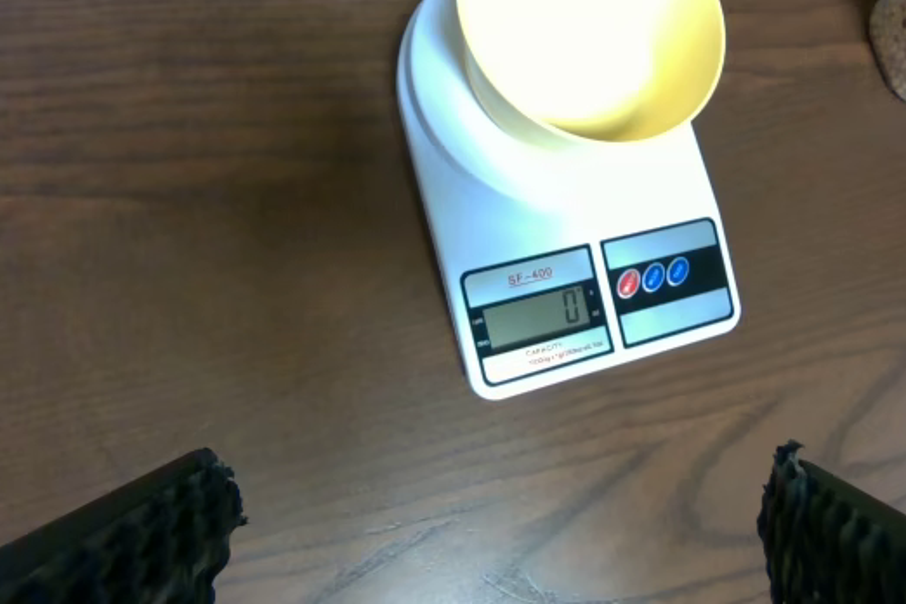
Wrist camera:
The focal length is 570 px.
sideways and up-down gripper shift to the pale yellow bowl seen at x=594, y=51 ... Right by 0.044 m / up by 0.057 m
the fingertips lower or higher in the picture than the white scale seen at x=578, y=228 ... Lower
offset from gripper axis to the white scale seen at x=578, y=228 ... Right by 0.037 m / down by 0.022 m
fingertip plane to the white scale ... 0.194 m
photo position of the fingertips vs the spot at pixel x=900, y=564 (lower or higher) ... Higher
